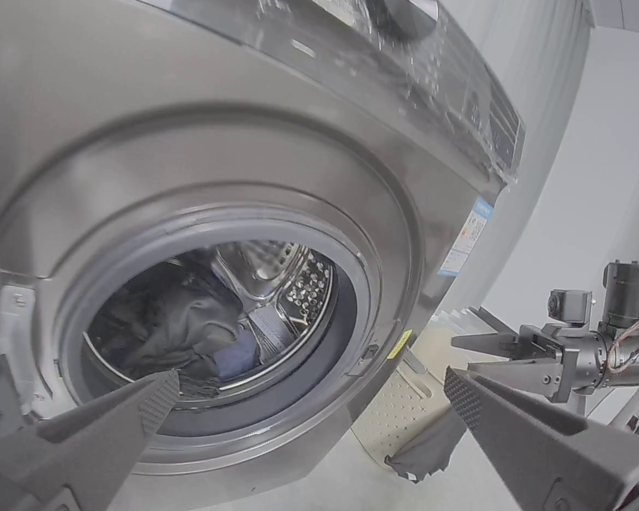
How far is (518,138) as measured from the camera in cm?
31.0

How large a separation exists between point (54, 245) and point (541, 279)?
2634 millimetres

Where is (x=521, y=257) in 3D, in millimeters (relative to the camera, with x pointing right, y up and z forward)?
(1651, -40, 2041)

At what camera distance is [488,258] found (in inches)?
72.94

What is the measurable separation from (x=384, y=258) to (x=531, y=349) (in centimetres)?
16.2

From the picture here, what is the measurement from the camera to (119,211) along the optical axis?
0.481ft

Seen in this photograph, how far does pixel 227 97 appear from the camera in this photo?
5.34 inches

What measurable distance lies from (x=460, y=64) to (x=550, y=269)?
238.7 cm

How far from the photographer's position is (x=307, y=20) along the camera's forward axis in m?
0.128

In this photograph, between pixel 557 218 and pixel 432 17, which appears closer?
pixel 432 17

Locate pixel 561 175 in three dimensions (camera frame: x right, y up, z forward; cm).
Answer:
(194.1, 58.9, 179.1)

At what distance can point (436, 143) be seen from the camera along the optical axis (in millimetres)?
231

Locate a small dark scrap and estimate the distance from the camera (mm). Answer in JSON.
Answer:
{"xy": [423, 457], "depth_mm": 574}

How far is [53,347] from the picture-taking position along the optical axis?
158 millimetres

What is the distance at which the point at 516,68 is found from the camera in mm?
1061

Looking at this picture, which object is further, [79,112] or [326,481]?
[326,481]

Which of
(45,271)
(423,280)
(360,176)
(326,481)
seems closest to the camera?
(45,271)

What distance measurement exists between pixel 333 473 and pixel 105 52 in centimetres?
87.0
